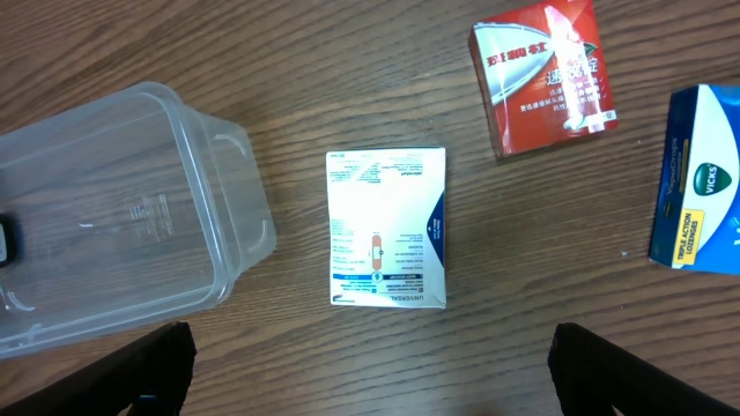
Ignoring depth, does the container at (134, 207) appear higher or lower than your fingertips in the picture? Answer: In the picture, the container at (134, 207) appears higher than the fingertips.
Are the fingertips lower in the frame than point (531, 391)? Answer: No.
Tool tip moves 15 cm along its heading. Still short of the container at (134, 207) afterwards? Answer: Yes
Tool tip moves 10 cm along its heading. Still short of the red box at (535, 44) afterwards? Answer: Yes
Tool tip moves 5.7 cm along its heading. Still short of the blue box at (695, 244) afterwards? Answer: Yes
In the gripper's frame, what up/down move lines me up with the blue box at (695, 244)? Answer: The up/down offset of the blue box at (695, 244) from the tool axis, in the gripper frame, is 4.5 cm down.
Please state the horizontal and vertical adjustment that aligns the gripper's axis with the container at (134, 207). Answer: The alignment correction needed for the container at (134, 207) in the tool frame is 20.6 cm left and 6.6 cm down.
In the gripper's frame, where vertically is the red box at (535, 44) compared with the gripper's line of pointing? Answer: From the hand camera's perspective, the red box at (535, 44) is offset from the gripper centerline by 6.7 cm up.
